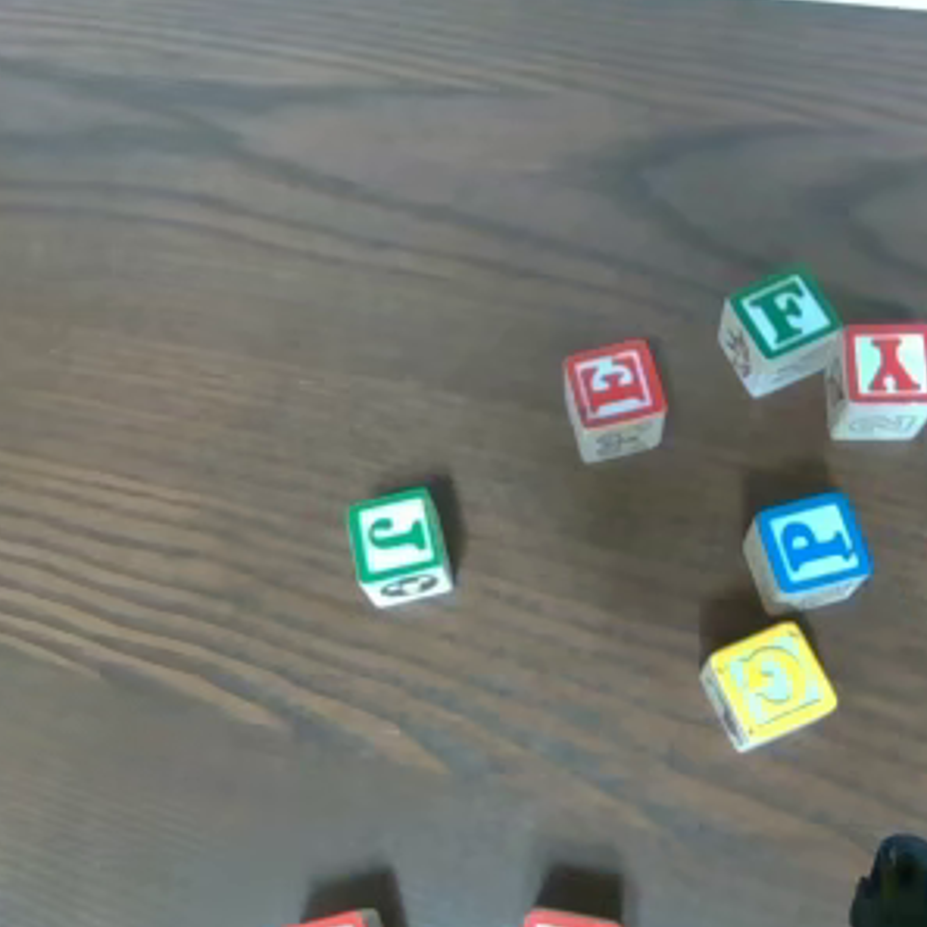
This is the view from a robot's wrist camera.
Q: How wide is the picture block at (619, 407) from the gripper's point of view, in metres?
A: About 0.033 metres
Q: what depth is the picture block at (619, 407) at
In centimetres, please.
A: About 35.4 centimetres
